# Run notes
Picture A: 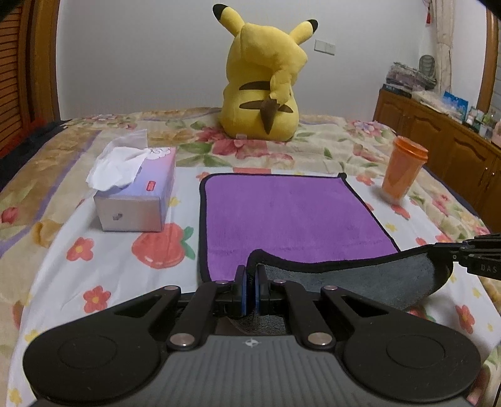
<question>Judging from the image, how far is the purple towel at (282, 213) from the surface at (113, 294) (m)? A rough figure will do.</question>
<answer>0.26m</answer>
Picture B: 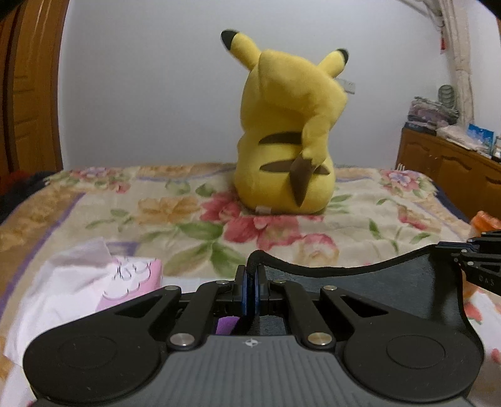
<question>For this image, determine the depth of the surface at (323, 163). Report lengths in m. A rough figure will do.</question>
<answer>0.48m</answer>
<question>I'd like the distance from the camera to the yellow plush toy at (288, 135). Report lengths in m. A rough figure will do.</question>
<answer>0.45m</answer>
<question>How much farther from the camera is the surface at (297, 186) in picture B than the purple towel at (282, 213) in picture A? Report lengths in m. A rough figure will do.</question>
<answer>0.09m</answer>
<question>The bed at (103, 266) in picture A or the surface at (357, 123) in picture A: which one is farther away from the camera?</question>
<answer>the surface at (357, 123) in picture A</answer>
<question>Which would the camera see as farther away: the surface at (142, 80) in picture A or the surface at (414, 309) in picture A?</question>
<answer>the surface at (142, 80) in picture A</answer>
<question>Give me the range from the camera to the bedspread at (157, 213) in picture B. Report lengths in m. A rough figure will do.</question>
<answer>0.47m</answer>
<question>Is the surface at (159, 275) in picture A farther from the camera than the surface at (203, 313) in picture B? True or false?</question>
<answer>true</answer>
